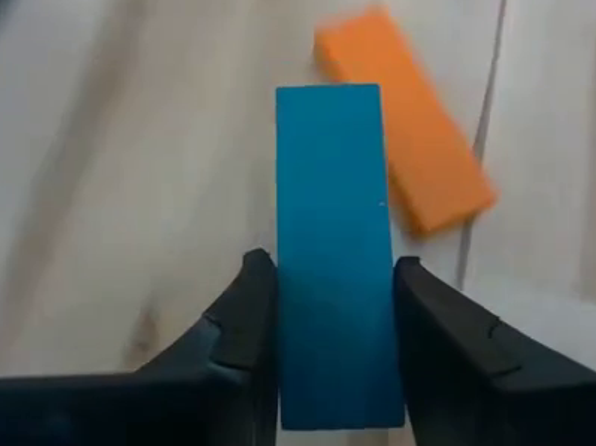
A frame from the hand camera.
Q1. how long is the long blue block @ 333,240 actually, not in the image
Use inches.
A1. 2.8

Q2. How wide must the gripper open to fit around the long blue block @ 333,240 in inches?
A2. 0.9

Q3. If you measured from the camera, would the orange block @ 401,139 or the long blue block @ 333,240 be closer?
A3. long blue block

